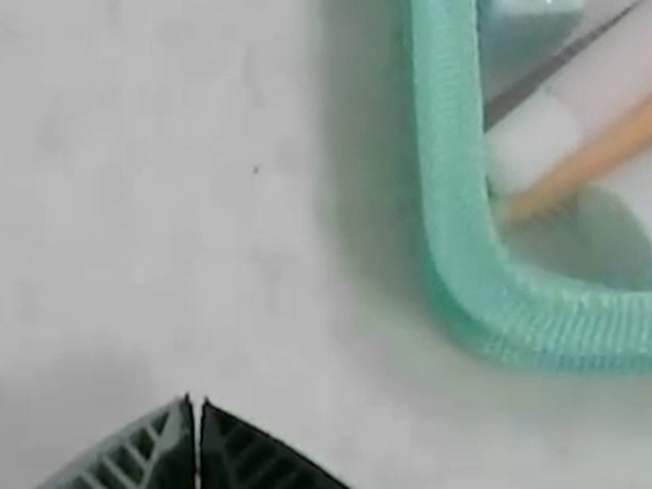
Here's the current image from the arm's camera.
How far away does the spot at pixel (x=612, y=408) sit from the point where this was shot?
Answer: Approximately 0.177 m.
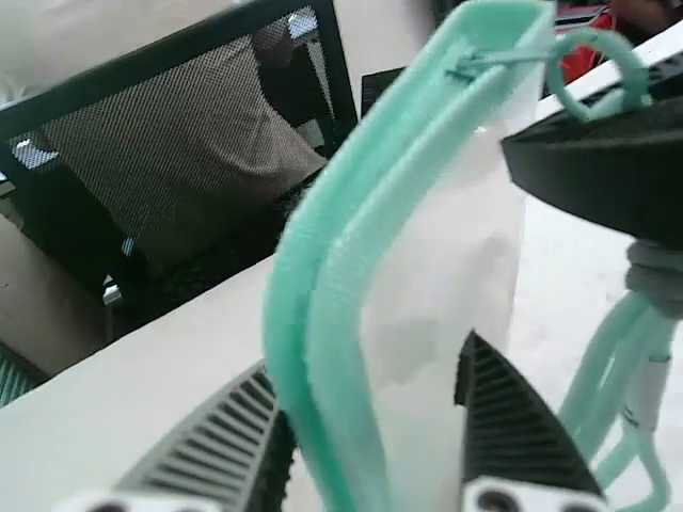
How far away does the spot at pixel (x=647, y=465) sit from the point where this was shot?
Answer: Approximately 0.225 m.
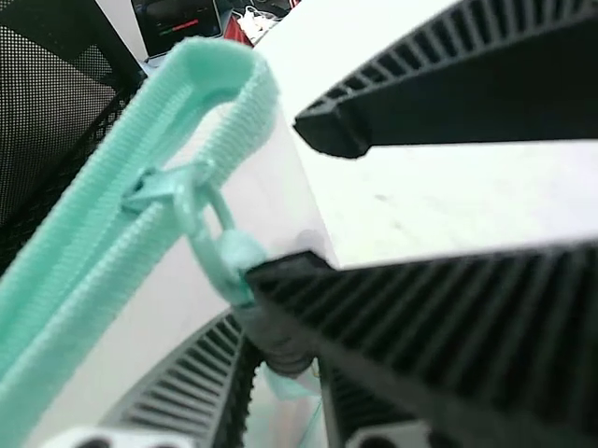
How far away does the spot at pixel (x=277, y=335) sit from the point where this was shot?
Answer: Approximately 0.104 m.
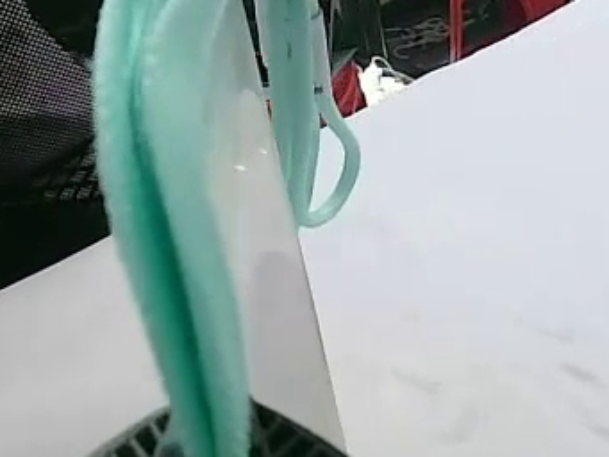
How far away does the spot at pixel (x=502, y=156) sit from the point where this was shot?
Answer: Approximately 0.461 m.
